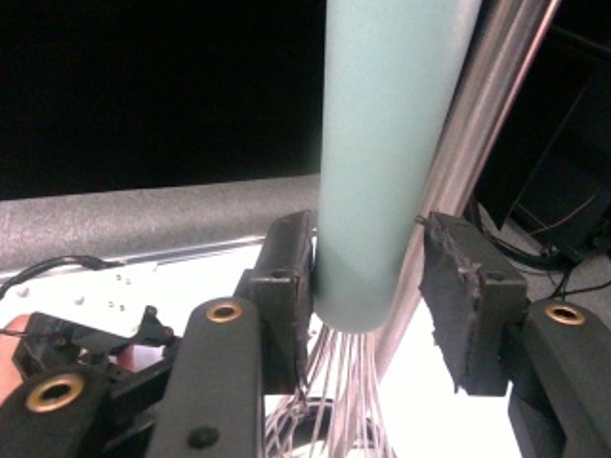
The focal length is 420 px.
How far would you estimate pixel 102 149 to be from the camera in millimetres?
1230

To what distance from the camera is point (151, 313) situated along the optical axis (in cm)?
31.8

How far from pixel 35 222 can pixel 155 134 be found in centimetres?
43.7

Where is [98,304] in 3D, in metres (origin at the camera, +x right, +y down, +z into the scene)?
(-0.126, 0.046, 0.259)

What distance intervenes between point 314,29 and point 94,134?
690mm

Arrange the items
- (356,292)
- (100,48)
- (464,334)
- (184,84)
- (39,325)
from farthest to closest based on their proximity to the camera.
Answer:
(184,84) → (100,48) → (39,325) → (356,292) → (464,334)

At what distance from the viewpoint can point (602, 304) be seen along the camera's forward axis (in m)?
1.43

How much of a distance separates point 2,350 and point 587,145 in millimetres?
1504

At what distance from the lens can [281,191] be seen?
150.0cm

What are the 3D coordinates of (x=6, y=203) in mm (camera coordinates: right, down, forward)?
(-907, -79, 1304)

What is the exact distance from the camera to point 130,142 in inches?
48.94

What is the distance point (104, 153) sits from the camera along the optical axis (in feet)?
4.07

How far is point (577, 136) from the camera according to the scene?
1285 millimetres

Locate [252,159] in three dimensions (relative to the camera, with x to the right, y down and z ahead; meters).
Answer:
(-0.176, -0.237, 1.424)

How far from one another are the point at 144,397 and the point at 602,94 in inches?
59.43

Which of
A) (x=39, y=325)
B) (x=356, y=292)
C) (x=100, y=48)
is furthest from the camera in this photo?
(x=100, y=48)

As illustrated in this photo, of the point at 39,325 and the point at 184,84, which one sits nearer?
the point at 39,325

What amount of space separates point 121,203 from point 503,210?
1.25 meters

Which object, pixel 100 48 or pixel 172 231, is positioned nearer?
pixel 100 48

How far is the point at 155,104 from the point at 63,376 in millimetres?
1249

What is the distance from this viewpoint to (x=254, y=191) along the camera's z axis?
1481mm

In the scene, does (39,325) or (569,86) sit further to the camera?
(569,86)

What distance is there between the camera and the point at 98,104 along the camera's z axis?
3.734 feet
